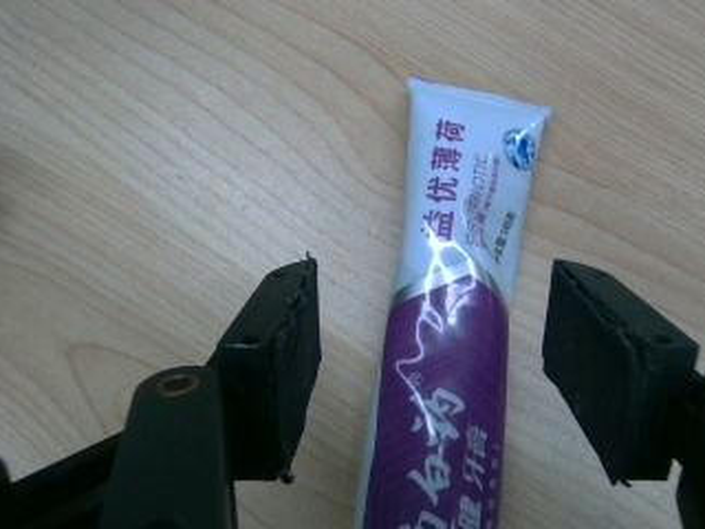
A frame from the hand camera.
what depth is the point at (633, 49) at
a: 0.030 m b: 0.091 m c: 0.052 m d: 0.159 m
d: 0.159 m
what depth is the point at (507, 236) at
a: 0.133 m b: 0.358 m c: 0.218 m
a: 0.133 m
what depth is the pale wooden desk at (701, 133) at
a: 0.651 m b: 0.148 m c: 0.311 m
b: 0.148 m
